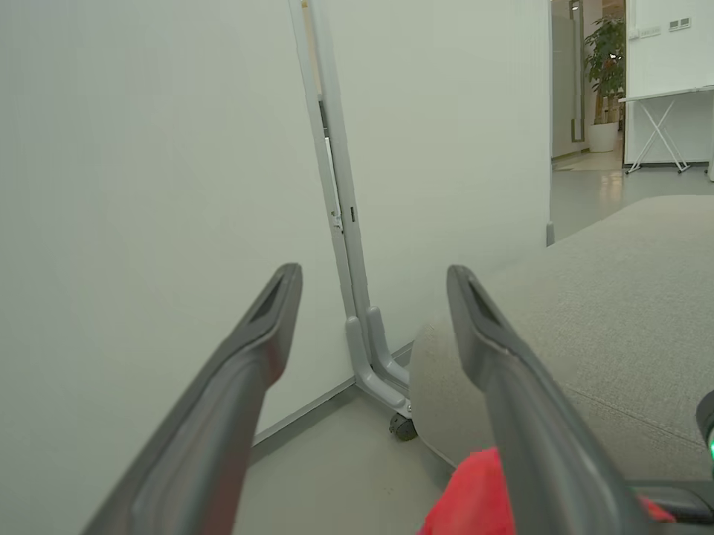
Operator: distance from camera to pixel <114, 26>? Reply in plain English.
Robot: That's 0.513 m.
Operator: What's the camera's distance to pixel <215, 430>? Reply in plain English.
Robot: 0.064 m or so.
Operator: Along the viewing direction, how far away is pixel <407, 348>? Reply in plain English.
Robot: 1.029 m.
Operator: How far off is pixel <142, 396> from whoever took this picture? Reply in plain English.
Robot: I'd estimate 0.635 m.
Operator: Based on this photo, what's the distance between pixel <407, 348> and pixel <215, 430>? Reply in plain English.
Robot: ~1.000 m
